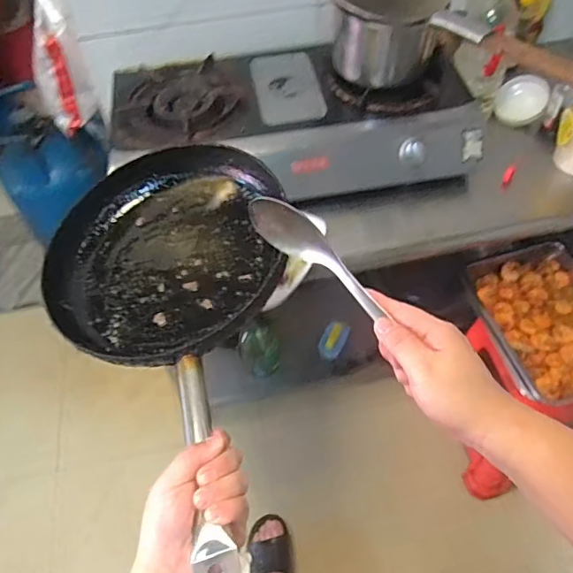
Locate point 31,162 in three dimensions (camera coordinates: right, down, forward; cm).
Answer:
(-69.4, -33.8, 142.2)

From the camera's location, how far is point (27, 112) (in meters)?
1.41

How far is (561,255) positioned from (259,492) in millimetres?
984

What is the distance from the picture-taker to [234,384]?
146.0cm

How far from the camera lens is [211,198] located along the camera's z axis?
2.371 feet

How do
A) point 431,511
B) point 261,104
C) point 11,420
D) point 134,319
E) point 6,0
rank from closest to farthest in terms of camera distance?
1. point 134,319
2. point 261,104
3. point 431,511
4. point 11,420
5. point 6,0

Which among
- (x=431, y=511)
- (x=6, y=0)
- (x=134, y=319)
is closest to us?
(x=134, y=319)

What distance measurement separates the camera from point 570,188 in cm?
109.1

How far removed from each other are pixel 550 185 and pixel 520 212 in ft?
0.26

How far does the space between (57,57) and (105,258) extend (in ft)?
2.57

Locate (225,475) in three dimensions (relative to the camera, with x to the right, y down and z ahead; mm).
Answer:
(-52, 159, 441)

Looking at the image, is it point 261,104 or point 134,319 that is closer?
point 134,319

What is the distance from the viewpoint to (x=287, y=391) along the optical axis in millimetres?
1487

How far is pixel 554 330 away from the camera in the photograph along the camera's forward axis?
1.06m

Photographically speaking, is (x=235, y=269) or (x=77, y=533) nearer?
(x=235, y=269)

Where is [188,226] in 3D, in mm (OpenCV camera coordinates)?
(-134, -82, 718)

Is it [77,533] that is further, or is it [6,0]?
[6,0]

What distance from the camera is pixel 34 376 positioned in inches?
63.14

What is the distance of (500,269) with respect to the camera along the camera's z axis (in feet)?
3.71

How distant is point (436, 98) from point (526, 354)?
52.7cm

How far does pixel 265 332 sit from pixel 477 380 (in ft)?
3.37

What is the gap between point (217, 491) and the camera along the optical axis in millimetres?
431

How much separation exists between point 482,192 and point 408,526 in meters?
0.91
